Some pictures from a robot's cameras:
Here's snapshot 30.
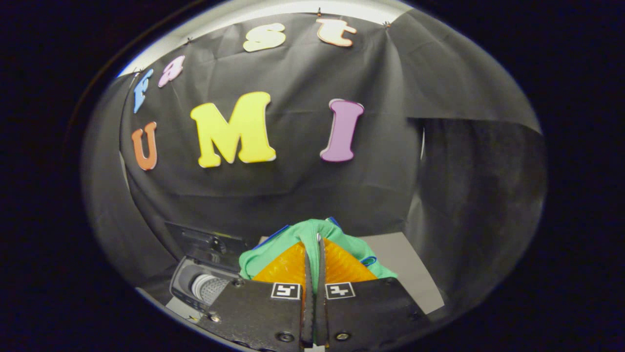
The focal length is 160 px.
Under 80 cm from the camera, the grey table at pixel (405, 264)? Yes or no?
Yes.
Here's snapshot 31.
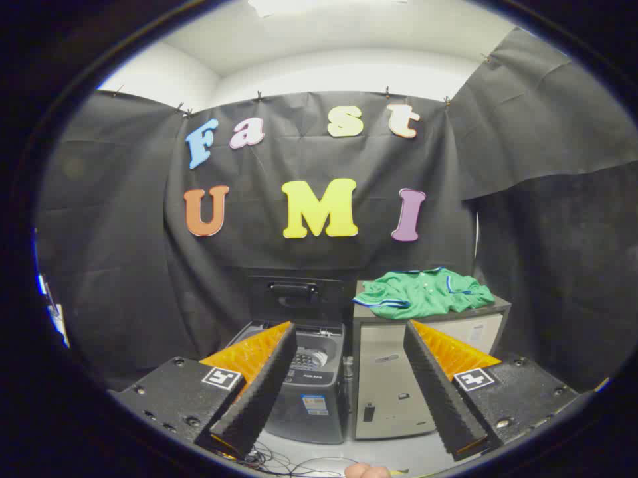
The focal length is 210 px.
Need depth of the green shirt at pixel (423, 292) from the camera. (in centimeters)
49.9 cm.
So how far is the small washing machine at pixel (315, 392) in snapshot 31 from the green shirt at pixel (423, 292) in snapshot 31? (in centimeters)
45.6 cm.
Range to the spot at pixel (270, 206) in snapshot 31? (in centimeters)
104.9 cm.
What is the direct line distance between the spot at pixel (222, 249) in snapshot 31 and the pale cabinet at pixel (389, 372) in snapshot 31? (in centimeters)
105.4 cm.
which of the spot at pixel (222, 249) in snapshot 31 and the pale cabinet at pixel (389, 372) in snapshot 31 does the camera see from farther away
The spot at pixel (222, 249) in snapshot 31.
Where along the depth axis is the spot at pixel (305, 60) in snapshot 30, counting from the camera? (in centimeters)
45.9 cm.
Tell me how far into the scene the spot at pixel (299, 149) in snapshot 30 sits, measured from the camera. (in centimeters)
62.0 cm.
